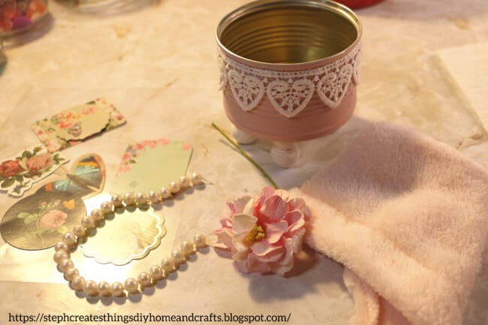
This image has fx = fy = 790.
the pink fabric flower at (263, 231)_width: 53 mm
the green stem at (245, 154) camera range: 502 mm
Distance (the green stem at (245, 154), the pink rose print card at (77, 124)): 120 mm
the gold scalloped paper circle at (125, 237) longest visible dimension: 50 mm
